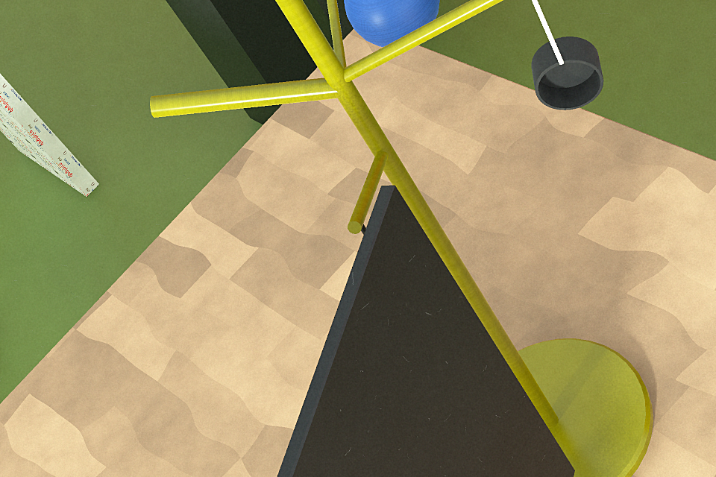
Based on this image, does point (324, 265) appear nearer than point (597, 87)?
No

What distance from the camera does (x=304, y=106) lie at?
1395 mm

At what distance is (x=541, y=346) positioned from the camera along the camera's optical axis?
1.061 metres

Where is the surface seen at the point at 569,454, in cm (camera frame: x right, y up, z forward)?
(16.3, -16.7, 99.0)

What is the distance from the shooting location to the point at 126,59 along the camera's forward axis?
120.17 inches

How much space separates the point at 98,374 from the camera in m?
1.279

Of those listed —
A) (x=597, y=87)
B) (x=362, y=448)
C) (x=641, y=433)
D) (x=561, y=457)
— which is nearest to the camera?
(x=362, y=448)

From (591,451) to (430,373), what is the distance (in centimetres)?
33.9

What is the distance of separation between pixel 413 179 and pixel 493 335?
37.0 cm

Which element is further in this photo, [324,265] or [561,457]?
[324,265]

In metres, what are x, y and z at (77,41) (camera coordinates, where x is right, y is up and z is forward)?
(-0.699, 0.491, 3.190)

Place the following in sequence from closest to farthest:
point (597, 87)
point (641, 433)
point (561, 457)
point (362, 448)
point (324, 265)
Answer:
point (362, 448) < point (597, 87) < point (561, 457) < point (641, 433) < point (324, 265)

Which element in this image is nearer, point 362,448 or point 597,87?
point 362,448

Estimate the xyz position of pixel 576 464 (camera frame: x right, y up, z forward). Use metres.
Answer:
(0.168, -0.173, 0.982)

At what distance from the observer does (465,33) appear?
2599mm

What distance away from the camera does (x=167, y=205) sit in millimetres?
2666

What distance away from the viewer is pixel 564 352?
3.436 feet

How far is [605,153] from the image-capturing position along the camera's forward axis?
117.6 centimetres

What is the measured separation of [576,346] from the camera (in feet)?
3.431

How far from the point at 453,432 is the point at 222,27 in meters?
1.738

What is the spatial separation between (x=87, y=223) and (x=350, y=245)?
5.269 ft

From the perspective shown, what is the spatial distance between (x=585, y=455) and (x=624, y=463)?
0.106ft

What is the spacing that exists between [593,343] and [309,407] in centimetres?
50.0
